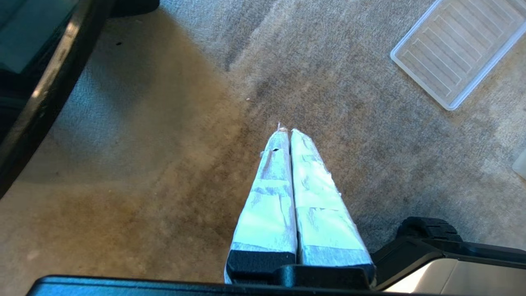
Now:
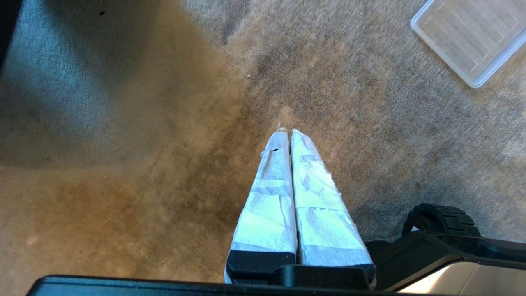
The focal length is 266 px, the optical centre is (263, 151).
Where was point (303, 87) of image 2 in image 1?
[297, 109]
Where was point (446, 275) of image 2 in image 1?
[430, 271]
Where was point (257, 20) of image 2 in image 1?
[256, 51]
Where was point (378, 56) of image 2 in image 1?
[364, 83]
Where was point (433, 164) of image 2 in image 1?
[419, 180]
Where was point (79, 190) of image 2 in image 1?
[84, 204]
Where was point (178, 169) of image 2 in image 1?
[180, 185]
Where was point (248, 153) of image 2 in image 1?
[246, 169]
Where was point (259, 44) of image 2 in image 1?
[257, 71]
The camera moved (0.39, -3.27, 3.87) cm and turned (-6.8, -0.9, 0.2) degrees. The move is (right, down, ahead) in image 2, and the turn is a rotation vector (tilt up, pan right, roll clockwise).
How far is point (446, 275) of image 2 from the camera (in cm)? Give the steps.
In image 1: (430, 271)
Lens distortion: small
Corrected for the turn = (430, 271) rotated by (6.8, 0.9, -0.2) degrees = (429, 235)
Parallax in y = 235 - 275 = -40 px
Pixels from centre = 235 - 151 = 84 px
Depth = (focal length × move down - pixels from centre × move ahead) / parallax = (266 × (-3.27) - 84 × 3.87) / (-40) = (-869.82 - 325.08) / (-40) = -1194.9 / (-40) = 29.9 cm
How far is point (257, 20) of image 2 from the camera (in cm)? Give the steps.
In image 1: (256, 51)
Lens distortion: small
Corrected for the turn = (256, 51) rotated by (6.8, 0.9, -0.2) degrees = (259, 13)
Parallax in y = 13 - 20 = -7 px, too small to triangulate
Estimated depth ≈ 49.1 cm
